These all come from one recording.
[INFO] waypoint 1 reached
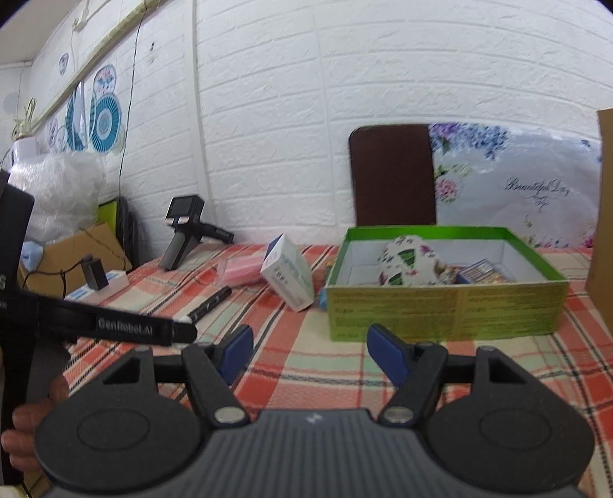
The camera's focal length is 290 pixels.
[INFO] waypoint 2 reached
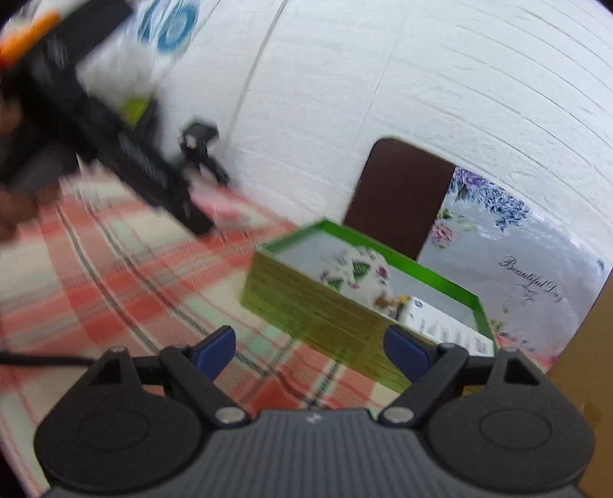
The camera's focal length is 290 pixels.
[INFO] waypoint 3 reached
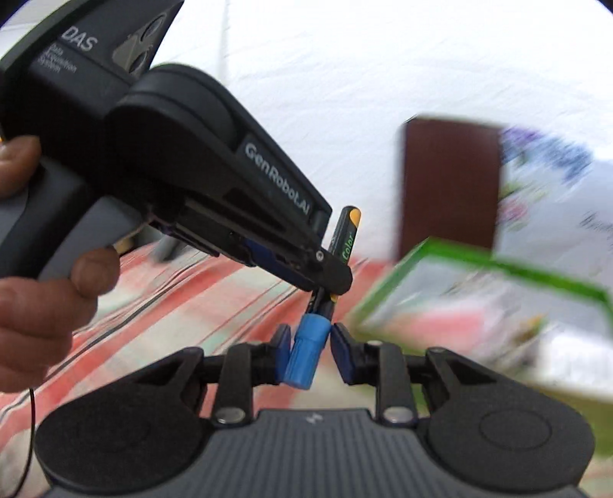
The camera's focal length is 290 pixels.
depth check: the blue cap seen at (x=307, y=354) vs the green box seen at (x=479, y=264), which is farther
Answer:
The green box
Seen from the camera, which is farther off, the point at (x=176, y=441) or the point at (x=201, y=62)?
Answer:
The point at (x=201, y=62)
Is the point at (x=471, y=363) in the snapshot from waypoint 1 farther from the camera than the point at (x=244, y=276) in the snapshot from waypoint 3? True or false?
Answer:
False
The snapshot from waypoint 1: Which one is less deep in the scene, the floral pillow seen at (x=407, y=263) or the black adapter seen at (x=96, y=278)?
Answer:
The floral pillow
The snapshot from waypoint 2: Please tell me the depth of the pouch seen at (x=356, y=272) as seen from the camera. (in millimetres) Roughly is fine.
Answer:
330 millimeters
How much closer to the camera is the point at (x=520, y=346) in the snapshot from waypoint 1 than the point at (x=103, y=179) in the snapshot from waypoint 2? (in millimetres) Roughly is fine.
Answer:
205 millimeters
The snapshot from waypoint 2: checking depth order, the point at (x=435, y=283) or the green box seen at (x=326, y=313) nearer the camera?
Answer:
The green box seen at (x=326, y=313)
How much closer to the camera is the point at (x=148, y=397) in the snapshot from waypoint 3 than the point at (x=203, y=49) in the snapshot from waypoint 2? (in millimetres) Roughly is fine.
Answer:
579 millimeters
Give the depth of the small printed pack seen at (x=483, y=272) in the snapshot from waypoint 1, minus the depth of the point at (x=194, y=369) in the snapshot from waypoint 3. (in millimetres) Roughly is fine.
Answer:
253 millimeters
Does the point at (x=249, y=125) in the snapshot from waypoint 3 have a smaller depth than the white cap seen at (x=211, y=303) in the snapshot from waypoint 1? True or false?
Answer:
True
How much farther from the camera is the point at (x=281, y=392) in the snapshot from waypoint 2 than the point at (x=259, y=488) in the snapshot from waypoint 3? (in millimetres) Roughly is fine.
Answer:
176 millimeters
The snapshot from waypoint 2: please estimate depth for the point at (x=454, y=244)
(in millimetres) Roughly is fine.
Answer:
492 millimeters
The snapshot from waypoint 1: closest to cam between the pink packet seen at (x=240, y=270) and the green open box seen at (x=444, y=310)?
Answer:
The green open box
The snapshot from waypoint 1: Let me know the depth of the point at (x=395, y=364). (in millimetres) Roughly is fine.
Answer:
100 millimeters
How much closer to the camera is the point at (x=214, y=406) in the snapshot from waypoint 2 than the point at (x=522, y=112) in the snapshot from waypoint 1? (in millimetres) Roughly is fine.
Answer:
353 millimeters
